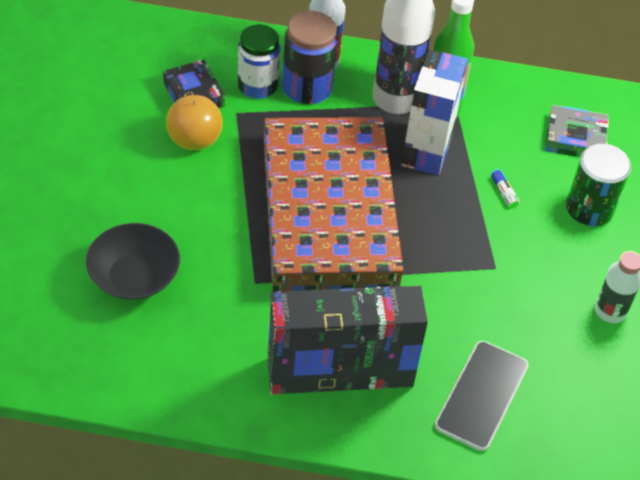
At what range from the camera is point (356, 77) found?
2150 millimetres

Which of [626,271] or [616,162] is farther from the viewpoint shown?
[616,162]

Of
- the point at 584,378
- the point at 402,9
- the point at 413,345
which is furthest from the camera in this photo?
the point at 402,9

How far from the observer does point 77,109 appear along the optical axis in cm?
206.9

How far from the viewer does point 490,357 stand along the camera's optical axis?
182.5 cm

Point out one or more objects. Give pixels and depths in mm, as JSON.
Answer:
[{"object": "box", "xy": [330, 204], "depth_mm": 1919}, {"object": "phone", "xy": [481, 396], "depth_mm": 1786}]

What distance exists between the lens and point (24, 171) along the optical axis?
1.99 m

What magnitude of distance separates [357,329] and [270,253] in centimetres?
29.0

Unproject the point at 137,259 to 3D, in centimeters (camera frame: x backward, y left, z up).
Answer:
(-189.5, 26.0, -2.8)

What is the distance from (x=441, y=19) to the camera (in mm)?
3620

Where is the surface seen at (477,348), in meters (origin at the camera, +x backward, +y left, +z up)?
(-1.833, -0.217, -0.150)

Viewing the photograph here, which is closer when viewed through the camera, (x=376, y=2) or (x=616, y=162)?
(x=616, y=162)

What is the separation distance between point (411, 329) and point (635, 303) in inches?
15.95

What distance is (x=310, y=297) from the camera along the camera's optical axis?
168.6 cm

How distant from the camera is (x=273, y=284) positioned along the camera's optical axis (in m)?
1.86

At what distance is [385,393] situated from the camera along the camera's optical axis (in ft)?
5.87

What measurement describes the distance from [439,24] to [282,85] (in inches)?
62.20

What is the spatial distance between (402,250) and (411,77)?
28.6 centimetres
